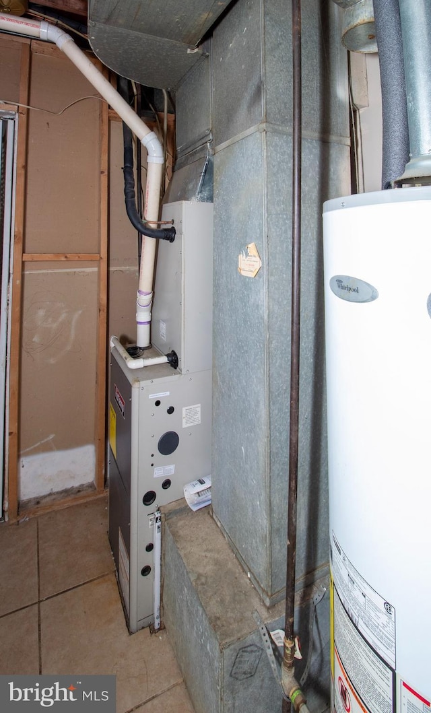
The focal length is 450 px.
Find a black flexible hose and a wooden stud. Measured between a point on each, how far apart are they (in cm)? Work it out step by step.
Black flexible hose: pixel (131, 180), depth ≈ 191.9 cm
Wooden stud: pixel (18, 282), depth ≈ 212.3 cm
Offset across the image ≈ 69.7 cm
Depth offset = 212.3 - 191.9 = 20.4 cm
Distance = sqrt(offset across the image^2 + depth offset^2) = sqrt(69.7^2 + 20.4^2) = 72.6 cm
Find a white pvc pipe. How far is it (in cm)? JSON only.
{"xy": [135, 361], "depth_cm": 168.0}
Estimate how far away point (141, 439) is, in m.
1.59
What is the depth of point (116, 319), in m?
2.38
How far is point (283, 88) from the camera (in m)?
1.19
